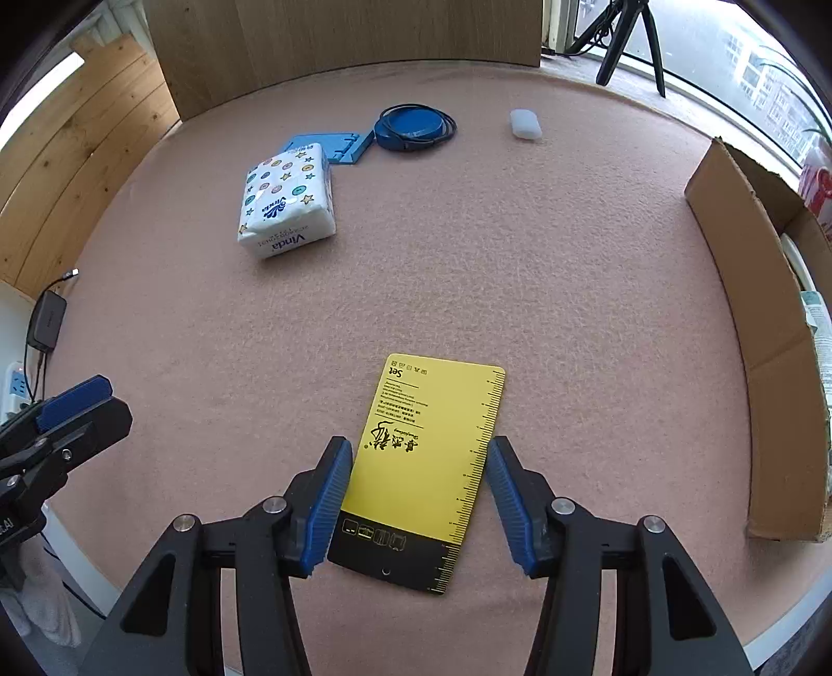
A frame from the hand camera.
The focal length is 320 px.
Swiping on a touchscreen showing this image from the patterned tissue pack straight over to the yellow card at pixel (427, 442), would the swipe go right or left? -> right
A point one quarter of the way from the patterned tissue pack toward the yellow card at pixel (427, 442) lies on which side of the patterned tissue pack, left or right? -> right
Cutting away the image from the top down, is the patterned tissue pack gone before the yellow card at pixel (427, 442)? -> yes
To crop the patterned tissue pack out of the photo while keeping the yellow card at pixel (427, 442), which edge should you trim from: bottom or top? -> top
